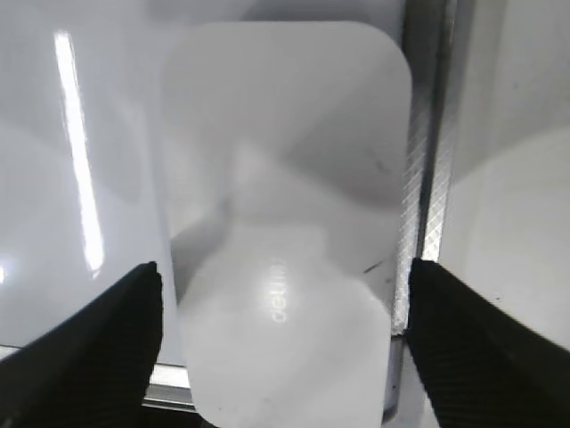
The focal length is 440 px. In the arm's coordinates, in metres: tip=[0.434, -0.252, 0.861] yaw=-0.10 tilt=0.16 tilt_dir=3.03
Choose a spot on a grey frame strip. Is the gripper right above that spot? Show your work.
Grey frame strip: pixel (415, 187)
Going straight down, the gripper lands at: (282, 289)
Gap right in the image ≈ 0.037 m
Gap up in the image ≈ 0.021 m
Image right, in the arm's axes = (cos(yaw), sin(yaw)) = (cos(-0.10), sin(-0.10)) = (0.995, -0.100)
Image up, in the arm's axes = (-sin(yaw), cos(yaw)) = (0.100, 0.995)
Move = gap right * image right + gap up * image up = 0.037 * (0.995, -0.100) + 0.021 * (0.100, 0.995) = (0.039, 0.017) m
New position = tip + move = (0.434, -0.252) + (0.039, 0.017) = (0.473, -0.235) m
Distance to move = sqrt(0.039^2 + 0.017^2) = 0.043 m
Lined up (within 0.02 m)? 0.043 >= 0.02, so no
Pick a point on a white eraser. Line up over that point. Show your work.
White eraser: pixel (285, 224)
Going straight down, the gripper lands at: (282, 289)
Gap right in the image ≈ 0.001 m
Gap up in the image ≈ 0.021 m
Image right, in the arm's axes = (cos(yaw), sin(yaw)) = (cos(-0.10), sin(-0.10)) = (0.995, -0.100)
Image up, in the arm's axes = (-sin(yaw), cos(yaw)) = (0.100, 0.995)
Move = gap right * image right + gap up * image up = 0.001 * (0.995, -0.100) + 0.021 * (0.100, 0.995) = (0.003, 0.021) m
New position = tip + move = (0.434, -0.252) + (0.003, 0.021) = (0.437, -0.231) m
Distance to move = sqrt(0.003^2 + 0.021^2) = 0.021 m
Lined up to begin with (within 0.02 m)? 0.021 >= 0.02, so no
